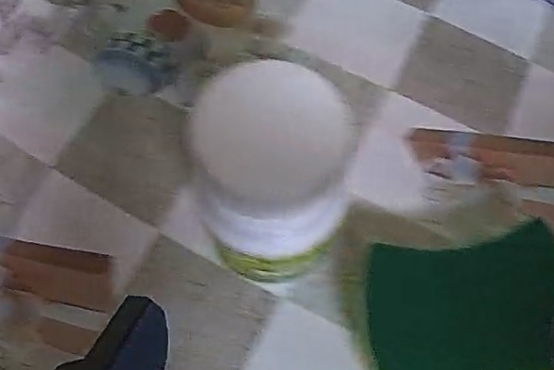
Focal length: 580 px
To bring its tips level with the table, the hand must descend 12.8 centimetres.
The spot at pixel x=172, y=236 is 0.0 centimetres above the table.
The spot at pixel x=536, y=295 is 2.8 centimetres above the table.
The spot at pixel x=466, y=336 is 2.7 centimetres above the table.
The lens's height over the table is 26.0 centimetres.
